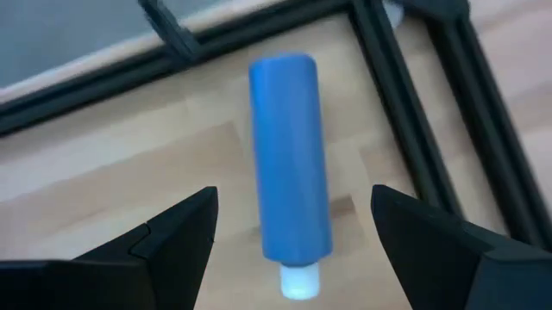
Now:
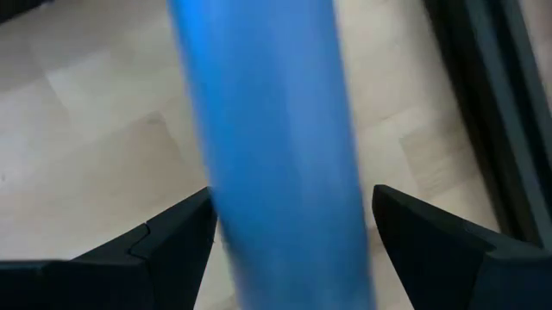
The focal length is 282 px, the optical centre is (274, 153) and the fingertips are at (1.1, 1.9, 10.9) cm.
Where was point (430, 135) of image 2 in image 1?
[377, 147]
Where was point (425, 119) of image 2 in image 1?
[374, 137]
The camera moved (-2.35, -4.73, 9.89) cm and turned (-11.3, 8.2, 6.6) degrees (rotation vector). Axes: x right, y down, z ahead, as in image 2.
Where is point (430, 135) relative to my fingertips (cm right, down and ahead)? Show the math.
Match in image 1: (377, 147)
Lens distortion: small
Corrected for the turn = (377, 147) rotated by (11.3, -8.2, -6.6) degrees = (331, 82)
Shift in x = 331 - 430 = -99 px
Pixels from centre = 331 - 274 = 57 px
Depth = (focal length * move right - pixels from centre * move ahead) / shift = (282 * (-2.35) - 57 * 9.89) / (-99) = (-662.7 - 563.73) / (-99) = -1226.43 / (-99) = 12.4 cm
Right of the camera = (x - centre x) * depth / focal length = (430 - 274) * 12.4 / 282 = 6.9 cm
Down from the camera = (y - centre y) * depth / focal length = (135 - 153) * 12.4 / 282 = -0.8 cm
From the fingertips = (right, down, depth) - fingertips = (6.9, -0.8, 12.4) - (1.1, 1.9, 10.9) = (5.8, -2.7, 1.5) cm
Would the fingertips close on that exact spot? no
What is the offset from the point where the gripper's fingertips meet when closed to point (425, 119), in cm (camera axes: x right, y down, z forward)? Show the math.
Match in image 1: (374, 137)
Lens distortion: small
Corrected for the turn = (374, 137) rotated by (11.3, -8.2, -6.6) degrees = (327, 72)
Shift in x = 327 - 425 = -98 px
Pixels from centre = 327 - 274 = 53 px
Depth = (focal length * move right - pixels from centre * move ahead) / shift = (282 * (-2.35) - 53 * 9.89) / (-98) = (-662.7 - 524.17) / (-98) = -1186.87 / (-98) = 12.1 cm
Right of the camera = (x - centre x) * depth / focal length = (425 - 274) * 12.1 / 282 = 6.5 cm
Down from the camera = (y - centre y) * depth / focal length = (119 - 153) * 12.1 / 282 = -1.5 cm
From the fingertips = (right, down, depth) - fingertips = (6.5, -1.5, 12.1) - (1.1, 1.9, 10.9) = (5.4, -3.4, 1.2) cm
Would the fingertips close on that exact spot? no
